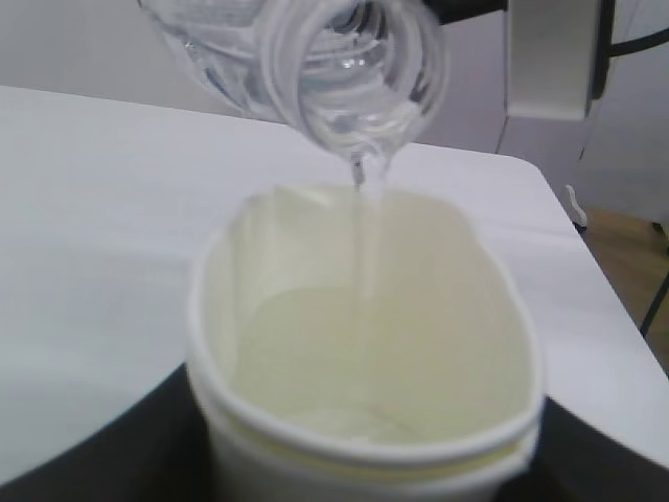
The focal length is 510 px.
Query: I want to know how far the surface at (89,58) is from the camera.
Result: 69.0 cm
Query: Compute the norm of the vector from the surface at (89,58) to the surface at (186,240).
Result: 49.7 cm
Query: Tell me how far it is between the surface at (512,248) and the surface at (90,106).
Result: 41.7 cm
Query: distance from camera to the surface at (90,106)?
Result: 51.0 cm
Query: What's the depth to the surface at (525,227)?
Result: 38.1 cm
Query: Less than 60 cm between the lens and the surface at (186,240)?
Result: Yes
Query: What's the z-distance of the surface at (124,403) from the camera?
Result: 21.3 cm
